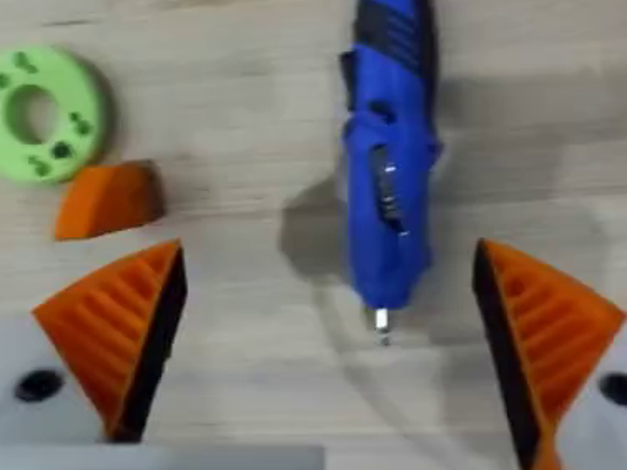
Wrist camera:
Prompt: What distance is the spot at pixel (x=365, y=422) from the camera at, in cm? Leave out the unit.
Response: 40.2

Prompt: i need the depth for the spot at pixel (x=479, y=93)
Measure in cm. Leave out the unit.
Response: 36.8

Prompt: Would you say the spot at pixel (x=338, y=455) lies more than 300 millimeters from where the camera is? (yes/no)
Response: yes

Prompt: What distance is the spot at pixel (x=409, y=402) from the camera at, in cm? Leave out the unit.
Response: 39.6

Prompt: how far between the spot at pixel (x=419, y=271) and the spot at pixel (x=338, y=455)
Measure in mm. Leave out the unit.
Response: 146

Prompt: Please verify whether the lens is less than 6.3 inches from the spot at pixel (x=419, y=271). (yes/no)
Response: no

